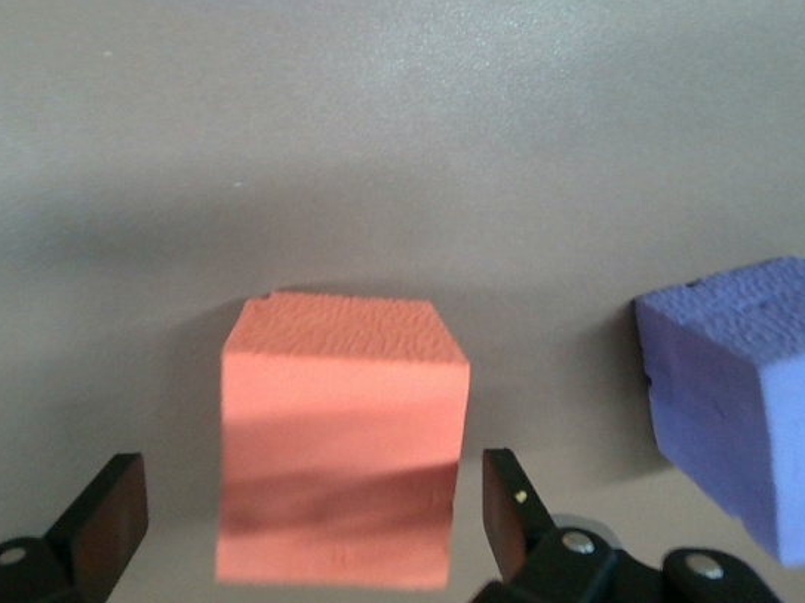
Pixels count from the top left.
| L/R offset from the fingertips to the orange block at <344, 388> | 9 mm right |
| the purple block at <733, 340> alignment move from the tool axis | 119 mm right, 34 mm up |
